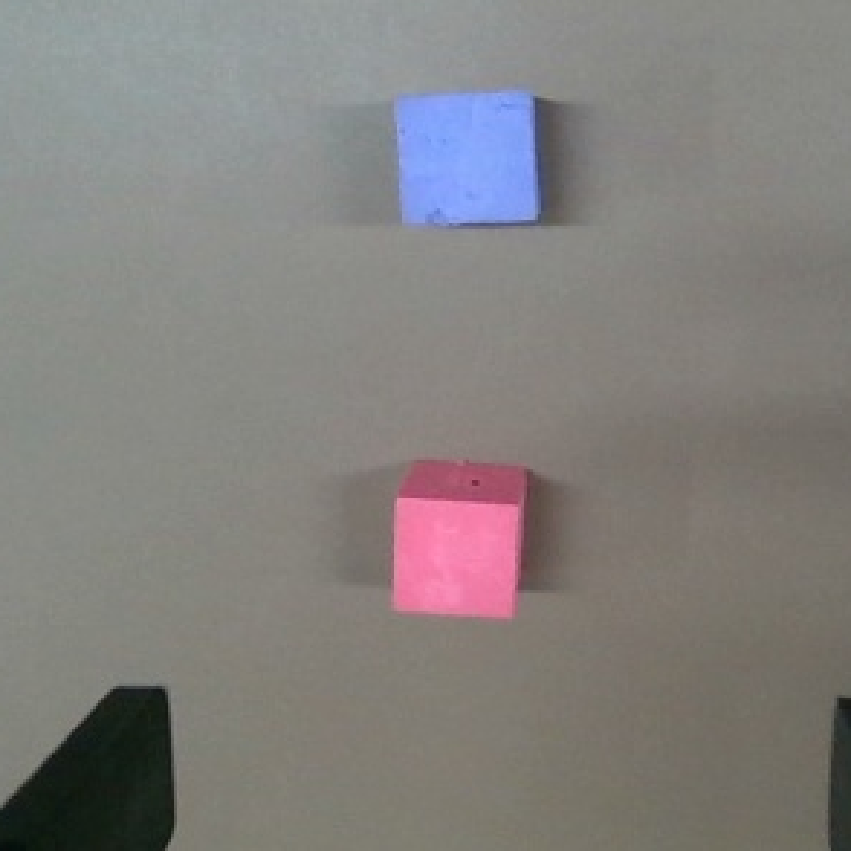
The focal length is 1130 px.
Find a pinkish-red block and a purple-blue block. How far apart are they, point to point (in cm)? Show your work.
Pinkish-red block: pixel (458, 519), depth ≈ 53.8 cm
Purple-blue block: pixel (464, 143), depth ≈ 50.7 cm
Offset across the image ≈ 17.5 cm
Depth offset = 53.8 - 50.7 = 3.1 cm
Distance = sqrt(offset across the image^2 + depth offset^2) = sqrt(17.5^2 + 3.1^2) = 17.8 cm
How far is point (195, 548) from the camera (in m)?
0.60
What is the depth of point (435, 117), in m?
0.50
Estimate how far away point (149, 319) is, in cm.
58.1
